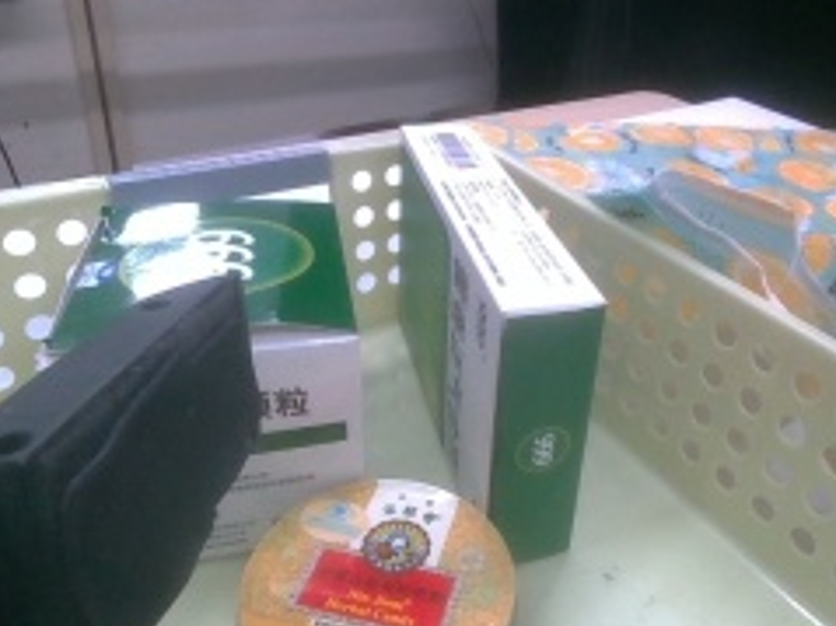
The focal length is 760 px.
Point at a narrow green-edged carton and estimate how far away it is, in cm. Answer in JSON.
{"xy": [498, 299], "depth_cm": 19.2}
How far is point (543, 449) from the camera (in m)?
0.212
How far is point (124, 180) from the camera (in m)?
0.258
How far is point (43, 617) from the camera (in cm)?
6.0
